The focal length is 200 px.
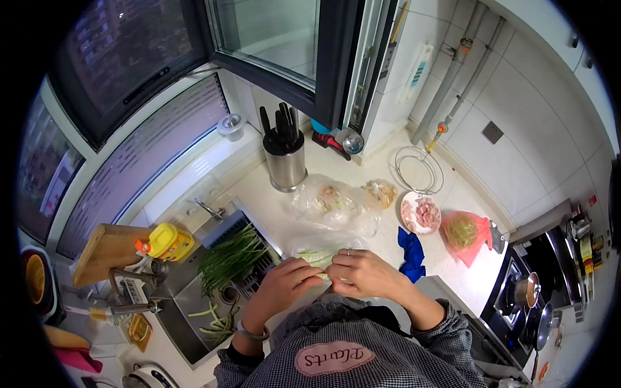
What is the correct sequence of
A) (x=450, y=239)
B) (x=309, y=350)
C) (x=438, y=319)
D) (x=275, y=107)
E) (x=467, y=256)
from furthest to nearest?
1. (x=450, y=239)
2. (x=467, y=256)
3. (x=275, y=107)
4. (x=438, y=319)
5. (x=309, y=350)

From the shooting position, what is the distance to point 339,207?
71.6cm

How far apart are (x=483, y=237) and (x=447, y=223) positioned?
0.179 meters

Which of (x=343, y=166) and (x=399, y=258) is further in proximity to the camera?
(x=343, y=166)

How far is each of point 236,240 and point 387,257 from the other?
594 mm

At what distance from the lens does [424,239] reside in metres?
0.737

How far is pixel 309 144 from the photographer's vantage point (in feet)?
2.991

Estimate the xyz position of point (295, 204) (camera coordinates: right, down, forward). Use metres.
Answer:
(-0.078, 0.000, 0.597)

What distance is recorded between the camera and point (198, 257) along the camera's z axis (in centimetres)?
74.4

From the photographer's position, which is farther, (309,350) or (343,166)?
(343,166)

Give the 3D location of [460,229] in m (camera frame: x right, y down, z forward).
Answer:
(0.543, 0.099, 0.635)

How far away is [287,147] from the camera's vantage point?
1.961 ft

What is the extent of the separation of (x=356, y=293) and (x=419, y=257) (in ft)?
1.671

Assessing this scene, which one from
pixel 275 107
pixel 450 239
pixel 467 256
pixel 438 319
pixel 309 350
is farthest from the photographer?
pixel 450 239

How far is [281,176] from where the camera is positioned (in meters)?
0.734

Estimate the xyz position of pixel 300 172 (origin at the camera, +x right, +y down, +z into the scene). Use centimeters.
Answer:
(-8.1, -12.3, 76.3)

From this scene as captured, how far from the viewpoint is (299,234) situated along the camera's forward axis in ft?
2.355

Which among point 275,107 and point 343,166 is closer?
point 275,107

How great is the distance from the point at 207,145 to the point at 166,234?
388mm

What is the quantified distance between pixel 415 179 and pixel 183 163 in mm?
1027

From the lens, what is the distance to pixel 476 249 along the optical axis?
60.6 cm

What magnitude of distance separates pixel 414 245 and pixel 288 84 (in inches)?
27.09

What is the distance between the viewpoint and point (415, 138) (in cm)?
94.7
